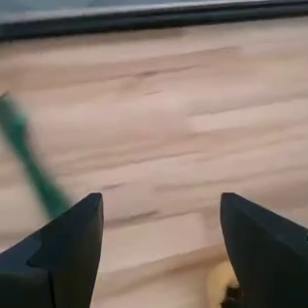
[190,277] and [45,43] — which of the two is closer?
[190,277]

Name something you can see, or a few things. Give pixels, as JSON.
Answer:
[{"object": "green cable", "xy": [24, 156]}]

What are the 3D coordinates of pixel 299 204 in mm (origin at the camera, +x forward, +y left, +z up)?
(418, -188, -66)

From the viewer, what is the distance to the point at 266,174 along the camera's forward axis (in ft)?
1.373

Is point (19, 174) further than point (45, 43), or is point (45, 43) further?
point (45, 43)

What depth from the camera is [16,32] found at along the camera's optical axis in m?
0.377

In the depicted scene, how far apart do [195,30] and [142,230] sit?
0.291 metres

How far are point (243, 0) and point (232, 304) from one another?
0.414 m

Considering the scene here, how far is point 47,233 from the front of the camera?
7.2 centimetres

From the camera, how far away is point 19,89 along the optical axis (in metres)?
0.369

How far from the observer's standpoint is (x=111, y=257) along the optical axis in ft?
1.131

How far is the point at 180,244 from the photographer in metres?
0.367

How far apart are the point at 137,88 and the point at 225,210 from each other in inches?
12.77

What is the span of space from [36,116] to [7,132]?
0.038m

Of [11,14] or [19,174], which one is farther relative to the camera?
[11,14]

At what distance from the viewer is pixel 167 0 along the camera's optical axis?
17.98 inches

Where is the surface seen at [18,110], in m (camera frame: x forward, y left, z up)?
(0.362, 0.160, 0.052)

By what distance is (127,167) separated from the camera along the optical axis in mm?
377
